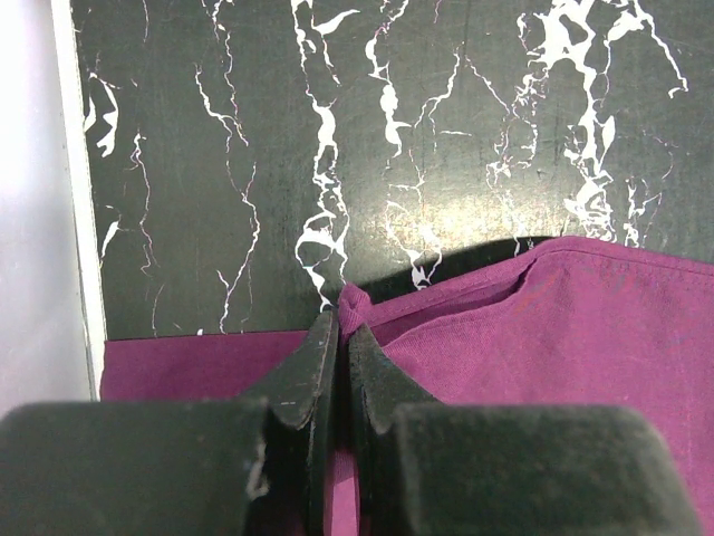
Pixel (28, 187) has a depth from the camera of 20.4 centimeters.
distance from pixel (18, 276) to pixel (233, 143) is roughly 11.8 centimeters
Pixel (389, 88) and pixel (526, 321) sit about 13.6 centimeters from each other.
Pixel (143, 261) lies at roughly 21.8 centimeters from the camera.
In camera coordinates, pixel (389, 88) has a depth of 21.7 centimeters.
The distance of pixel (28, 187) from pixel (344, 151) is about 15.1 centimeters.
